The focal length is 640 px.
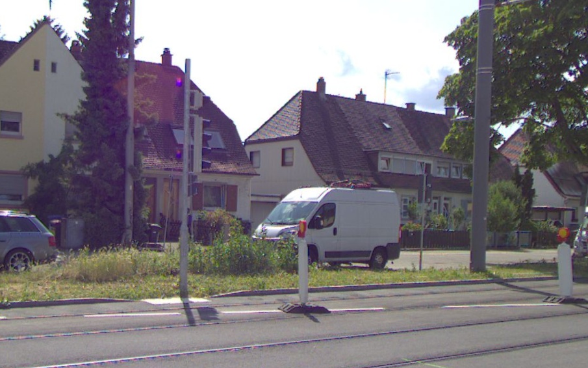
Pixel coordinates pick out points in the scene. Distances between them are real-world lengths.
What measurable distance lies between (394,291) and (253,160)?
29789mm

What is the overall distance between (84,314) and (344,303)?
15.2 ft

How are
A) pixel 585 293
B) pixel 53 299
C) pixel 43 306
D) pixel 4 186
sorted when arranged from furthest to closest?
pixel 4 186, pixel 585 293, pixel 53 299, pixel 43 306

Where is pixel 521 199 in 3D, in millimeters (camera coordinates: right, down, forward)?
(15341, 1156, 47838)

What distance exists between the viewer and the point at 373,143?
42.9 metres

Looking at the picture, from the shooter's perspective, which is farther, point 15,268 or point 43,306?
point 15,268

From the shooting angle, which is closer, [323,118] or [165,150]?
[165,150]

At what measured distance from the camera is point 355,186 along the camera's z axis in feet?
66.3

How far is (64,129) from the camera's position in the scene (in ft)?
93.5

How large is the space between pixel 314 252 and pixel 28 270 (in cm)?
822

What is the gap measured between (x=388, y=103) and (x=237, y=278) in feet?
125

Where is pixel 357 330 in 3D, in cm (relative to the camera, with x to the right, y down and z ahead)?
(83, 192, 891)

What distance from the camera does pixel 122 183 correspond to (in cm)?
2345

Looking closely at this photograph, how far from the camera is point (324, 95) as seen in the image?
4463cm

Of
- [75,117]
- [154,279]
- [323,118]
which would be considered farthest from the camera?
[323,118]

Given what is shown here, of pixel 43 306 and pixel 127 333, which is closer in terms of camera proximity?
pixel 127 333

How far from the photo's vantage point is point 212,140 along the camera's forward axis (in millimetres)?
34396

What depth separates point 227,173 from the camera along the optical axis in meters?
34.1

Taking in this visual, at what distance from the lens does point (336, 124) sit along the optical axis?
142 feet

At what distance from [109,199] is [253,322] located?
51.8 ft

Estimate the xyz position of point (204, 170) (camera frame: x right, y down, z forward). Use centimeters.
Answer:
(-469, -68, 3321)

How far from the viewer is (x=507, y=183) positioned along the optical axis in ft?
148

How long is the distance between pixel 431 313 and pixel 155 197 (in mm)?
22446
